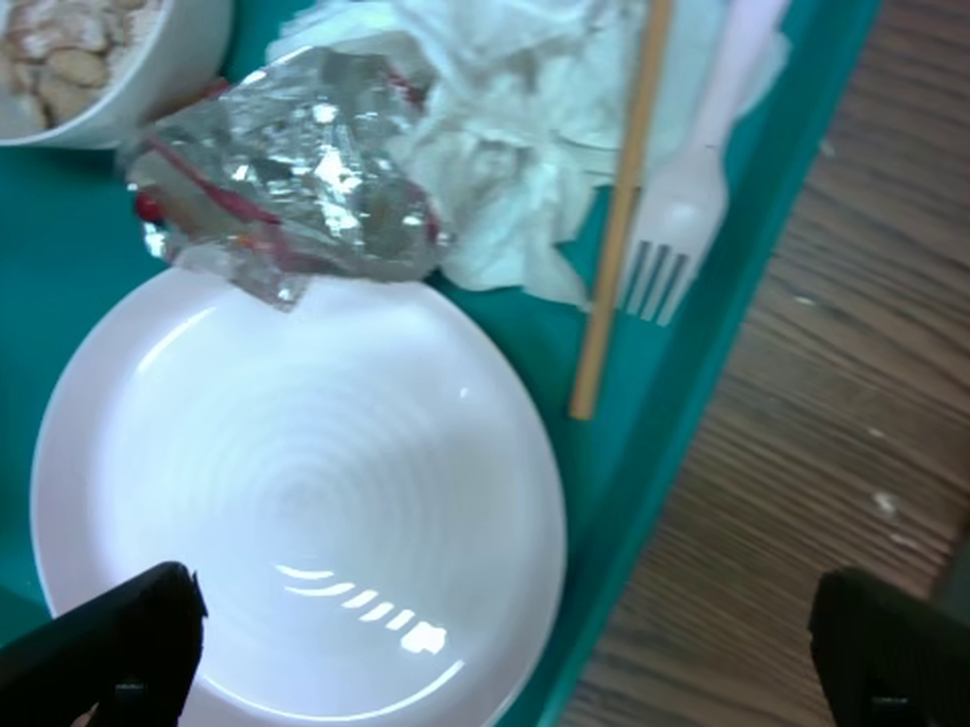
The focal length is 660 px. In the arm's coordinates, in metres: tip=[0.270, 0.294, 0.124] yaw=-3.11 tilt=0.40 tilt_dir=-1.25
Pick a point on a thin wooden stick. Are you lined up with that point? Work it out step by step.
Thin wooden stick: at (653, 41)
Spot straight below the gripper: (550, 452)
Error right in the picture ≈ 0.030 m
Error up in the picture ≈ 0.128 m
Picture right, in the arm's axes = (cos(yaw), sin(yaw)) = (cos(-3.11), sin(-3.11)) = (-1.000, -0.032)
Picture up, in the arm's axes = (-sin(yaw), cos(yaw)) = (0.032, -1.000)
Move = error right × picture right + error up × picture up = 0.030 × (-1.000, -0.032) + 0.128 × (0.032, -1.000) = (-0.026, -0.129) m
Target = tip + move = (0.270, 0.294) + (-0.026, -0.129) = (0.244, 0.165) m
Distance to move = √((-0.026)² + (-0.129)²) = 0.132 m
Lined up (within 0.02 m)? 0.132 ≥ 0.02, so no
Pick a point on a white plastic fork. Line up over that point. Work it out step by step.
White plastic fork: at (684, 194)
Spot straight below the gripper: (550, 452)
Error right in the picture ≈ 0.041 m
Error up in the picture ≈ 0.082 m
Picture right, in the arm's axes = (cos(yaw), sin(yaw)) = (cos(-3.11), sin(-3.11)) = (-1.000, -0.032)
Picture up, in the arm's axes = (-sin(yaw), cos(yaw)) = (0.032, -1.000)
Move = error right × picture right + error up × picture up = 0.041 × (-1.000, -0.032) + 0.082 × (0.032, -1.000) = (-0.038, -0.083) m
Target = tip + move = (0.270, 0.294) + (-0.038, -0.083) = (0.232, 0.211) m
Distance to move = √((-0.038)² + (-0.083)²) = 0.091 m
Lined up before moving (within 0.02 m)? 0.091 ≥ 0.02, so no
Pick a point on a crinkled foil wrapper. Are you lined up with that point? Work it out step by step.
Crinkled foil wrapper: at (271, 184)
Spot straight below the gripper: (550, 452)
Error right in the picture ≈ -0.076 m
Error up in the picture ≈ 0.080 m
Picture right, in the arm's axes = (cos(yaw), sin(yaw)) = (cos(-3.11), sin(-3.11)) = (-1.000, -0.032)
Picture up, in the arm's axes = (-sin(yaw), cos(yaw)) = (0.032, -1.000)
Move = error right × picture right + error up × picture up = -0.076 × (-1.000, -0.032) + 0.080 × (0.032, -1.000) = (0.079, -0.078) m
Target = tip + move = (0.270, 0.294) + (0.079, -0.078) = (0.349, 0.216) m
Distance to move = √(0.079² + (-0.078)²) = 0.111 m
Lined up (within 0.02 m)? 0.111 ≥ 0.02, so no
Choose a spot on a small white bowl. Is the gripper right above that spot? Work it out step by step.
Small white bowl: at (168, 79)
Spot straight below the gripper: (550, 452)
Error right in the picture ≈ -0.123 m
Error up in the picture ≈ 0.120 m
Picture right, in the arm's axes = (cos(yaw), sin(yaw)) = (cos(-3.11), sin(-3.11)) = (-1.000, -0.032)
Picture up, in the arm's axes = (-sin(yaw), cos(yaw)) = (0.032, -1.000)
Move = error right × picture right + error up × picture up = -0.123 × (-1.000, -0.032) + 0.120 × (0.032, -1.000) = (0.127, -0.116) m
Target = tip + move = (0.270, 0.294) + (0.127, -0.116) = (0.397, 0.178) m
Distance to move = √(0.127² + (-0.116)²) = 0.172 m
Lined up (within 0.02 m)? 0.172 ≥ 0.02, so no
